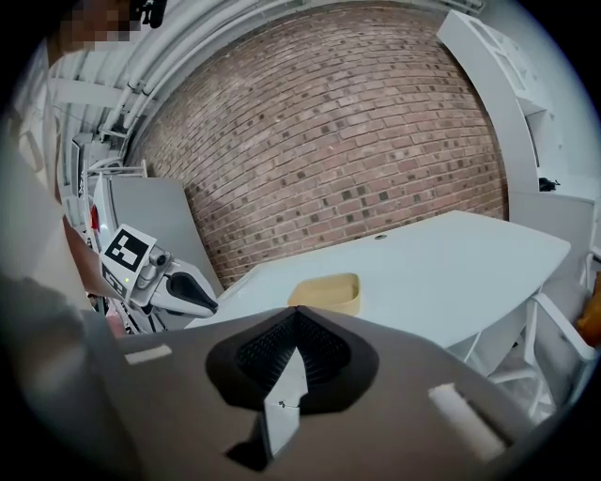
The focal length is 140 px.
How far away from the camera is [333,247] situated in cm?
71.4

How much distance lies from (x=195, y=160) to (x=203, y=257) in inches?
27.37

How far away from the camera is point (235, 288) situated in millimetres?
635

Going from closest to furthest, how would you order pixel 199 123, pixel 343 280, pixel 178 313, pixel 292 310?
pixel 292 310 < pixel 178 313 < pixel 343 280 < pixel 199 123

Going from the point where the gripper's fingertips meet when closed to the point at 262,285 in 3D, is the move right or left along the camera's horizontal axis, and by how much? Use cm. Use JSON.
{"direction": "left", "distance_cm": 15.2}

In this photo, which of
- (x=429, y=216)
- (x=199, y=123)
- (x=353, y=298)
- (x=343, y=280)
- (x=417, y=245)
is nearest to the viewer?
(x=353, y=298)

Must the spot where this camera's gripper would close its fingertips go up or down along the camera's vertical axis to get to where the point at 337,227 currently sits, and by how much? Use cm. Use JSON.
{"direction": "up", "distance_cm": 11.0}

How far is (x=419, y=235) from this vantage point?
1.518 feet

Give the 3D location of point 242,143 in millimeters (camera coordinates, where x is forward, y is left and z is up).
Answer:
(702, 330, 555)

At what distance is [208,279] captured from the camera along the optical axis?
2.766 feet

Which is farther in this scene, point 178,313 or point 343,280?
point 343,280

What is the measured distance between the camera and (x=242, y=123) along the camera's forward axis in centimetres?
66.8

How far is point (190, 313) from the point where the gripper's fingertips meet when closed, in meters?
0.185

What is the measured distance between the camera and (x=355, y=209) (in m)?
0.672

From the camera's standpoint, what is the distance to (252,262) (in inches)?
35.40

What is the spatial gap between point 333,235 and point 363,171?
354 mm

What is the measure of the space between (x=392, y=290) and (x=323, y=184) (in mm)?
560

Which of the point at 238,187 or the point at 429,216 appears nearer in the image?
the point at 429,216

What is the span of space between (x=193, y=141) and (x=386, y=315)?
137.2 cm

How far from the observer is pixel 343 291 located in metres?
0.347

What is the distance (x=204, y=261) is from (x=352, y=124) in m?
1.191

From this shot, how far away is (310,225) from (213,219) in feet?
2.178

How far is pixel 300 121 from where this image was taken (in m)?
0.608

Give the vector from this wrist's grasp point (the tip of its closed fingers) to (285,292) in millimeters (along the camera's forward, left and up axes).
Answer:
(359, 43, -131)

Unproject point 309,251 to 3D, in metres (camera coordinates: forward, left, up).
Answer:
(0.787, -0.055, -0.070)

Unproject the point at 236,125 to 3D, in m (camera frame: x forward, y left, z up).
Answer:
(0.678, 0.381, 0.682)
